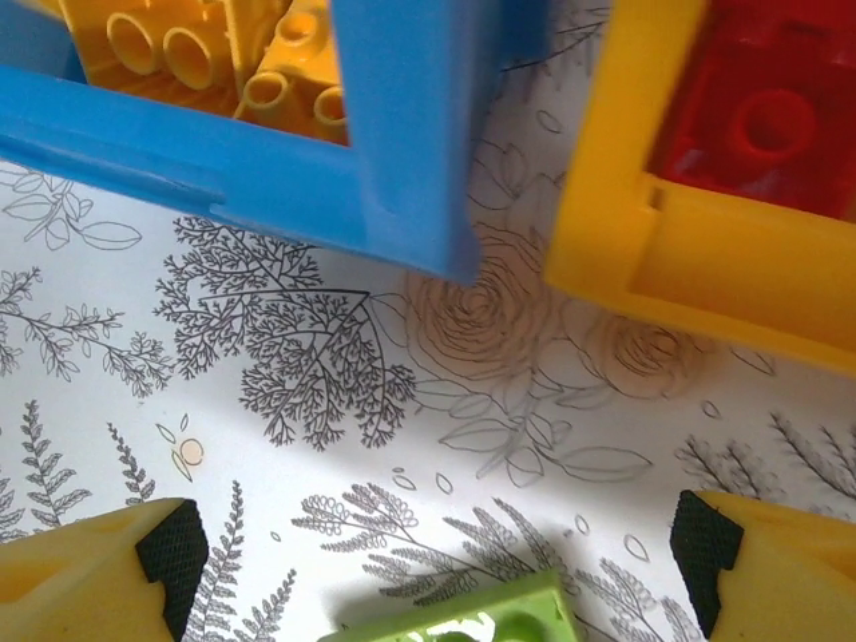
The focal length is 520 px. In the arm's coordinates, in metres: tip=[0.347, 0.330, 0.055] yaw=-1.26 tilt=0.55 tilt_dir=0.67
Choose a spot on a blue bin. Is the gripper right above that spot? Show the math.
Blue bin: pixel (423, 60)
Going straight down, the gripper lands at: (468, 473)
Gap right in the image ≈ 0.009 m (as if seen from straight overhead; perspective puts the point's pixel left of the landing spot)
Gap up in the image ≈ 0.057 m
Image right, in the arm's axes = (cos(yaw), sin(yaw)) = (cos(-1.26), sin(-1.26)) = (0.306, -0.952)
Image up, in the arm's axes = (-sin(yaw), cos(yaw)) = (0.952, 0.306)
Move = gap right × image right + gap up × image up = 0.009 × (0.306, -0.952) + 0.057 × (0.952, 0.306) = (0.057, 0.009) m
Goal = tip + move = (0.347, 0.330) + (0.057, 0.009) = (0.404, 0.339) m
Distance to move = √(0.057² + 0.009²) = 0.058 m
Lined up (within 0.02 m)? 0.058 ≥ 0.02, so no
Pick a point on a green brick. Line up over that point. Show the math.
Green brick: pixel (524, 609)
Going straight down, the gripper lands at: (468, 473)
Gap right in the image ≈ 0.014 m
Gap up in the image ≈ -0.026 m
Image right, in the arm's axes = (cos(yaw), sin(yaw)) = (cos(-1.26), sin(-1.26)) = (0.306, -0.952)
Image up, in the arm's axes = (-sin(yaw), cos(yaw)) = (0.952, 0.306)
Move = gap right × image right + gap up × image up = 0.014 × (0.306, -0.952) + (-0.026) × (0.952, 0.306) = (-0.020, -0.021) m
Goal = tip + move = (0.347, 0.330) + (-0.020, -0.021) = (0.327, 0.309) m
Distance to move = √((-0.020)² + (-0.021)²) = 0.029 m
Lined up already (within 0.02 m)? 0.029 ≥ 0.02, so no
